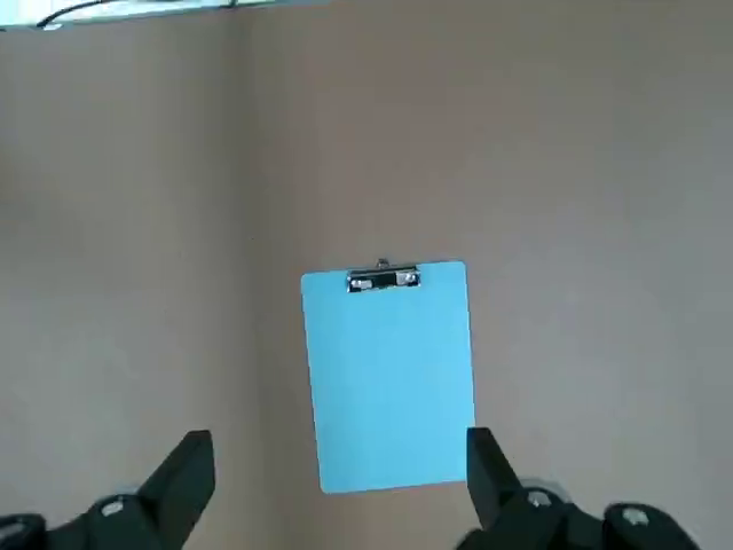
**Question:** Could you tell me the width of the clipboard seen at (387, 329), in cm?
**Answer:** The clipboard seen at (387, 329): about 22.1 cm.

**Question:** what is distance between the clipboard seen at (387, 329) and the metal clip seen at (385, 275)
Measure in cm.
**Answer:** 7.4 cm or so.

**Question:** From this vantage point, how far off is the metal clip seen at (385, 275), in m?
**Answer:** Somewhere near 0.594 m.

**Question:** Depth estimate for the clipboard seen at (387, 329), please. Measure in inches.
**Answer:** Around 23.7 in.

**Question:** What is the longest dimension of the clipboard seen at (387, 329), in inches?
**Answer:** 12.3 in end to end.

